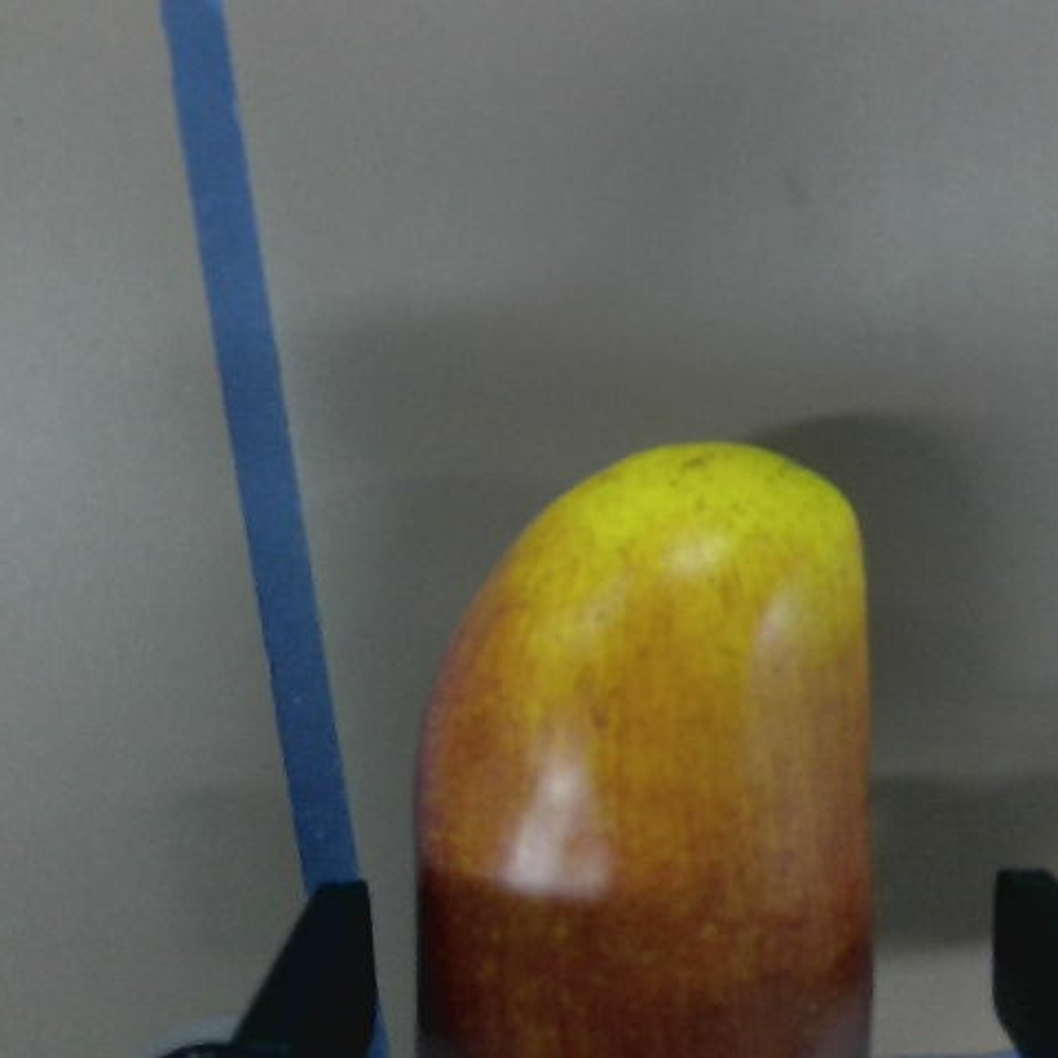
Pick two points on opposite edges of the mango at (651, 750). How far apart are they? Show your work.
Physical span ≈ 5.8 cm
Opposite edges: (422, 750), (869, 750)
Span in pixels = 869 - 422 = 447 px
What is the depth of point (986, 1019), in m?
0.178
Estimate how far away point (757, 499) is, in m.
0.122
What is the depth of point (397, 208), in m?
0.161
